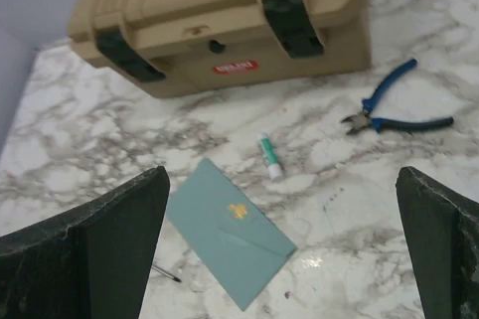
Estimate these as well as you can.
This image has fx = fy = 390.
[request] Is the envelope found on the right side of the jaws from the camera's view? Write 1 for yes and 0 for no.
[reply] 0
[request] How far is the glue stick laterally from where the fingertips are?
[reply] For the glue stick: 3.3 centimetres to the left.
[request] What forward distance along the approach axis separates the fingertips from the glue stick?
[reply] 26.5 centimetres or so.
[request] Quick one: depth of the envelope?
[reply] About 55.1 centimetres.
